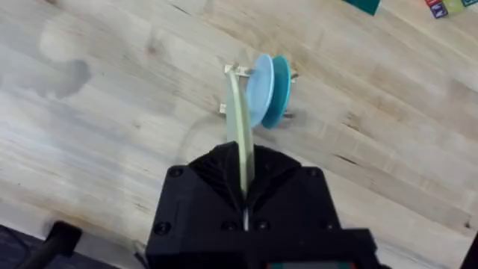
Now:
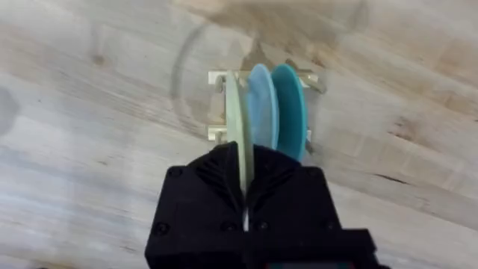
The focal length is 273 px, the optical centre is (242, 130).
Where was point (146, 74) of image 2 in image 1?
[182, 64]
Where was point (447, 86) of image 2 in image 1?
[377, 94]
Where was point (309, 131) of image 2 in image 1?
[290, 118]
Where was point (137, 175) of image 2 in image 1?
[161, 138]
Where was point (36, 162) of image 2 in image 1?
[86, 120]
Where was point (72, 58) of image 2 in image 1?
[134, 48]
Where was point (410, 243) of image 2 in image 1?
[365, 218]
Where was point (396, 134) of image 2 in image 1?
[348, 124]
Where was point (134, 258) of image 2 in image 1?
[141, 216]
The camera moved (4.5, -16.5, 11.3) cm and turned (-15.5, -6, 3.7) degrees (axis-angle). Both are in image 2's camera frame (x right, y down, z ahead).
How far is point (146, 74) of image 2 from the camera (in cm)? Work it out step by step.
Match in image 1: (182, 64)
Lens distortion: small
Without the rotation = (182, 64) rotated by (15.5, 6, -3.7) degrees = (200, -16)
Disparity in y = -16 - 74 = -90 px
Pixels from centre = -16 - 130 = -146 px
Depth = (focal length · move down - pixels from centre · move ahead) / disparity = (273 · (-16.5) - (-146) · 11.3) / (-90) = (-4504.5 - (-1649.8)) / (-90) = -2854.7 / (-90) = 31.7 cm
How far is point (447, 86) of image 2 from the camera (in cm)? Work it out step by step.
Match in image 1: (377, 94)
Lens distortion: small
Without the rotation = (377, 94) rotated by (15.5, 6, -3.7) degrees = (423, -2)
Disparity in y = -2 - 86 = -88 px
Pixels from centre = -2 - 130 = -132 px
Depth = (focal length · move down - pixels from centre · move ahead) / disparity = (273 · (-16.5) - (-132) · 11.3) / (-88) = (-4504.5 - (-1491.6)) / (-88) = -3012.9 / (-88) = 34.2 cm
